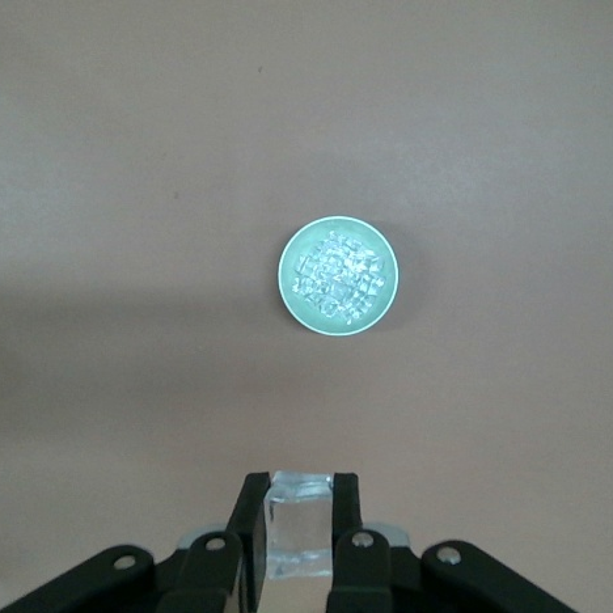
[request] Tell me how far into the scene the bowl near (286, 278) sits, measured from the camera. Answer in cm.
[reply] around 58.7cm
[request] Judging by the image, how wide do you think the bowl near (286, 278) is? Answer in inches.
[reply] around 5.4in
